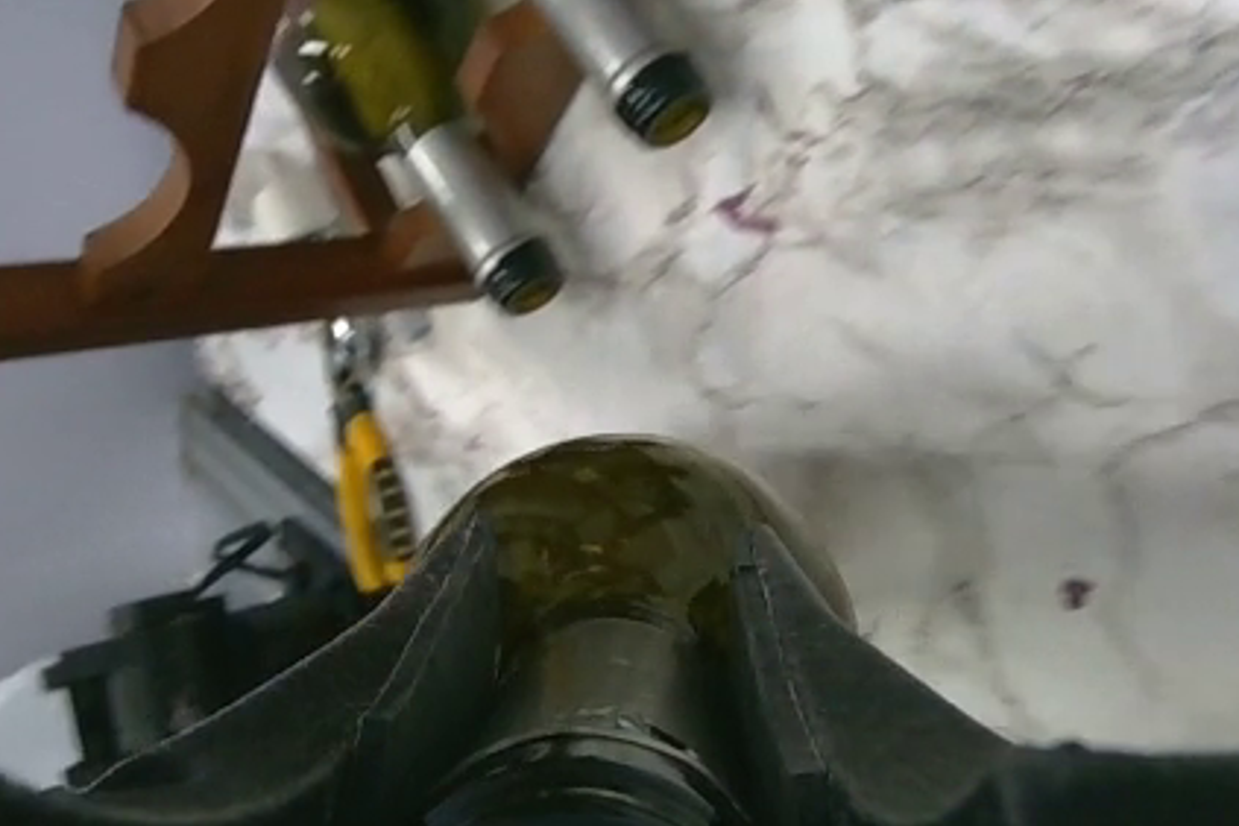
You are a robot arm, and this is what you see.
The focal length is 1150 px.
the black cap at <666, 101> breadth	0.024 m
farther from lens, the olive wine bottle at <352, 57> or the black cap at <666, 101>	the olive wine bottle
